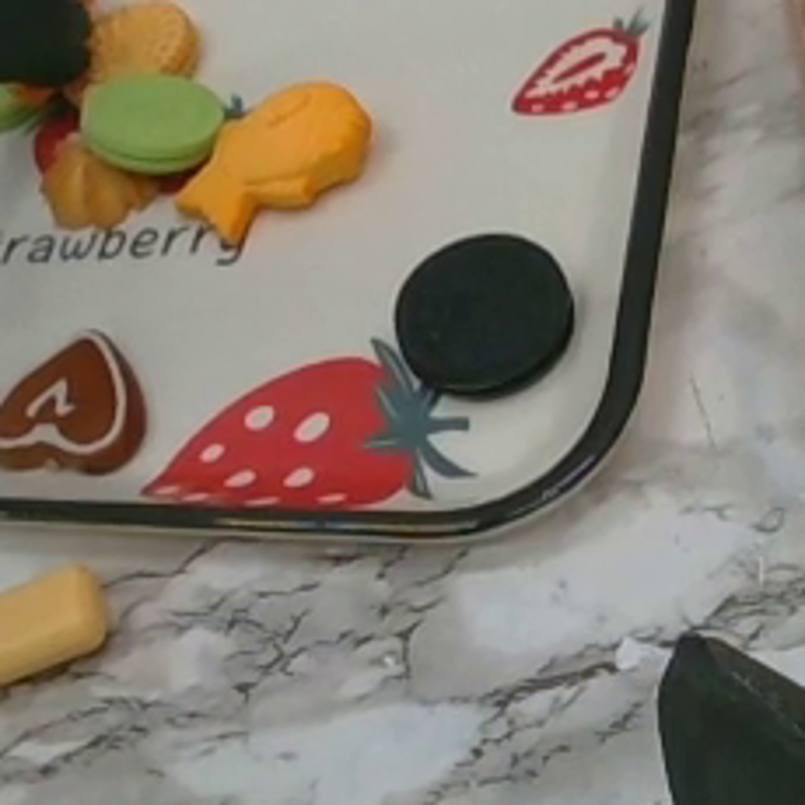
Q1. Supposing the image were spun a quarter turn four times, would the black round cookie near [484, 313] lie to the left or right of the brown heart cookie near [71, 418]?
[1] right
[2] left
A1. [1] right

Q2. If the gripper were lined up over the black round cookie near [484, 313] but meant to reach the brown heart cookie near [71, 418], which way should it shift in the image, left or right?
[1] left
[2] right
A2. [1] left

